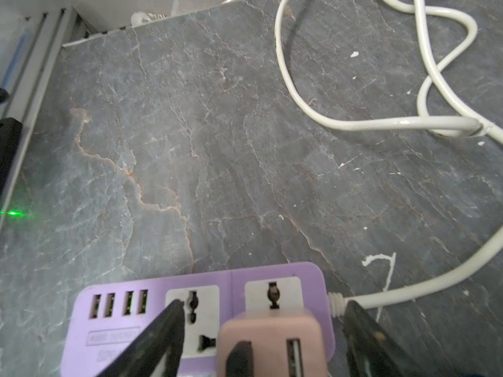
From the tips of the fingers, how far forward along the approach axis is the purple power strip at pixel [98, 338]? Answer in a sentence.
Along the gripper's pointing direction, the purple power strip at pixel [98, 338] lies ahead of the fingertips by 0.4 in.

For the purple power strip at pixel [98, 338], what's the left/right correction for the gripper? Answer in a sentence.
The lateral offset of the purple power strip at pixel [98, 338] from the gripper fingertips is 3.9 in to the left.

The purple power strip at pixel [98, 338]: does the gripper go up or down in its camera picture to point straight at it? Answer in a sentence.
For pointing at the purple power strip at pixel [98, 338], the required shift in the wrist image is down.

